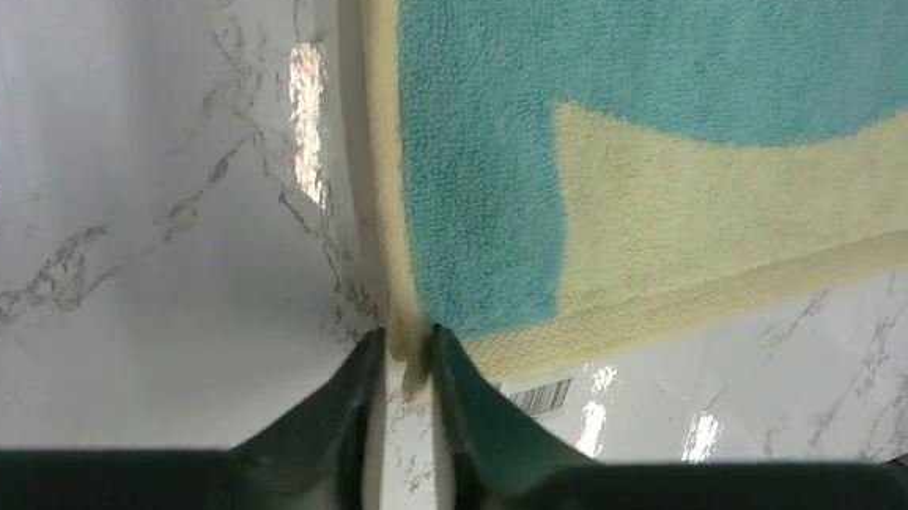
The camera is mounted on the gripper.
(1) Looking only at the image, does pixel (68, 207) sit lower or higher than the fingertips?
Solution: Higher.
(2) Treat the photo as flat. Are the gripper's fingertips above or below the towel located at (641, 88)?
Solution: Below.
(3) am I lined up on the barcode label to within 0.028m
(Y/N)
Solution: N
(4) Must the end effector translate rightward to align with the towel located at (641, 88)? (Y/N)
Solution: Y
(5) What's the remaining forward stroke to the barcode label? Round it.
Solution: Roughly 0.01m.
